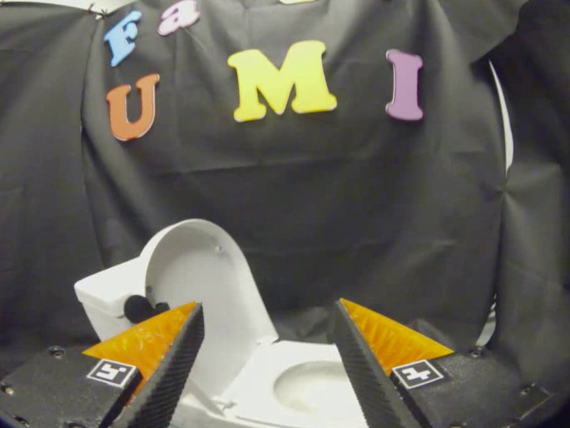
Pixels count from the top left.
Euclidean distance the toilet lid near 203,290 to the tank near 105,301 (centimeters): 25.3
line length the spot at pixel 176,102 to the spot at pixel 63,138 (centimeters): 64.3
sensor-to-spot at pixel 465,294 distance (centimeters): 92.8
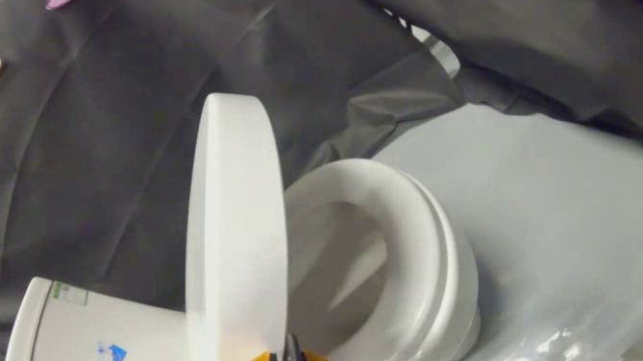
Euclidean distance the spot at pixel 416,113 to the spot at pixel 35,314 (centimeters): 119.9
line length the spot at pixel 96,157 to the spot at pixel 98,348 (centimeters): 66.2
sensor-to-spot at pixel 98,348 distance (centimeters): 31.8
